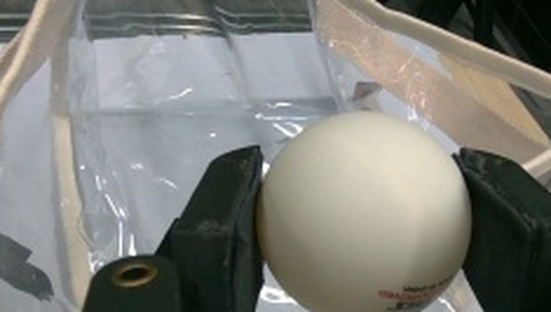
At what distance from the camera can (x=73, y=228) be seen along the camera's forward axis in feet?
1.040

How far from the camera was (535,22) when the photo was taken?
1.438m

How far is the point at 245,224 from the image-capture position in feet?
0.272

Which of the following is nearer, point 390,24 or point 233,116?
point 390,24

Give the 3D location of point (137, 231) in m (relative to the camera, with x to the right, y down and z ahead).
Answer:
(-0.086, 0.047, 0.329)

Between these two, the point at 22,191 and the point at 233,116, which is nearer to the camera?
the point at 22,191

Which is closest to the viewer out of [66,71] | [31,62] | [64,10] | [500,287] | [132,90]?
[500,287]

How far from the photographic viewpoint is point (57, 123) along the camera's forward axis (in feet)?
1.166

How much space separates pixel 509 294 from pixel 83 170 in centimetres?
31.2

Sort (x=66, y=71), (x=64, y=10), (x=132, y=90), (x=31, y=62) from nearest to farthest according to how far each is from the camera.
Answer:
(x=31, y=62)
(x=64, y=10)
(x=66, y=71)
(x=132, y=90)

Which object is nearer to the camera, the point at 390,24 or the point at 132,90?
the point at 390,24

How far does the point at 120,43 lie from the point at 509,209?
0.372m

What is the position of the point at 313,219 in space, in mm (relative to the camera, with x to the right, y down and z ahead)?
(6, 10, 84)

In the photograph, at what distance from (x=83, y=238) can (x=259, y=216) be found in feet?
0.824

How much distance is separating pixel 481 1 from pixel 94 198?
128.6 cm

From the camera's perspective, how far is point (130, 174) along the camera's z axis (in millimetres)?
350

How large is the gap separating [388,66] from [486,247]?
213 mm

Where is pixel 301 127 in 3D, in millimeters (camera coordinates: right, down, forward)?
(21, -22, 407)

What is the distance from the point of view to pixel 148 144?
0.367 metres

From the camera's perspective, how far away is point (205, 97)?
1.300 ft

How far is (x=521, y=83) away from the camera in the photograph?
0.658ft

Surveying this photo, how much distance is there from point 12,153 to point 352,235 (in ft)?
1.031

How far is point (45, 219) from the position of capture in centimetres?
32.1
